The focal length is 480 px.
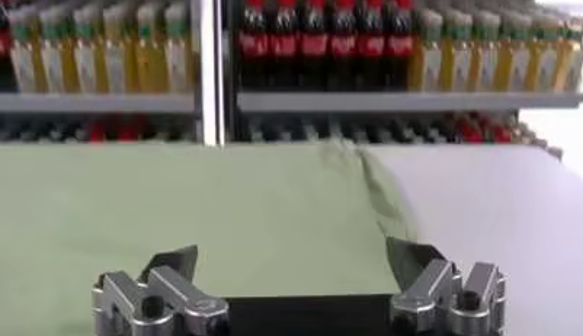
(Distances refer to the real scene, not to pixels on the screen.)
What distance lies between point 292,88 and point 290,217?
1.594 feet

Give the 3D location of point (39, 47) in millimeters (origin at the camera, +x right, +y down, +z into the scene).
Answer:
(-432, -207, 807)

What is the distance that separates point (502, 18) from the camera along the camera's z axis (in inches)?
36.53

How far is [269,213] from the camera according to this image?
43.3 centimetres

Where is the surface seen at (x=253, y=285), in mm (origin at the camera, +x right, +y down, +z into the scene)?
(-27, 83, 346)

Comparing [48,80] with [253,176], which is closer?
[253,176]

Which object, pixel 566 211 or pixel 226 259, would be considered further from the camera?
pixel 566 211

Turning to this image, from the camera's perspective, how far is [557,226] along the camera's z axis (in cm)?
43.3

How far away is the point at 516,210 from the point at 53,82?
0.75 meters

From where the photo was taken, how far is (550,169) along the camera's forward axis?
1.771 ft

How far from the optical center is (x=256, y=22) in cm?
83.3

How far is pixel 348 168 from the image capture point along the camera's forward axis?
1.707 ft

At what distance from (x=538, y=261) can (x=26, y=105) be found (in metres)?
0.80

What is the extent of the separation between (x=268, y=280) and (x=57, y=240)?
17.3 centimetres

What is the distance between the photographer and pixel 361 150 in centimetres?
56.0

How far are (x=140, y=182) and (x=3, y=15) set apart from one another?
57.5 cm

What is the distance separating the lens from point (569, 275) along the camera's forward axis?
0.37 metres

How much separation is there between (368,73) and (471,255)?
22.03 inches

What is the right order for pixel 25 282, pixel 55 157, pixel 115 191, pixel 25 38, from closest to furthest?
pixel 25 282 < pixel 115 191 < pixel 55 157 < pixel 25 38

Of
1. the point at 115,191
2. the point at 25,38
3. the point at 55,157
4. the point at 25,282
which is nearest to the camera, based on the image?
the point at 25,282

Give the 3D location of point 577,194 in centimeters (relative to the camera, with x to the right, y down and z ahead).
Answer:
(28.8, 2.6, 48.9)

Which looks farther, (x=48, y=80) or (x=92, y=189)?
(x=48, y=80)

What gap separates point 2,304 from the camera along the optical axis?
0.32 m
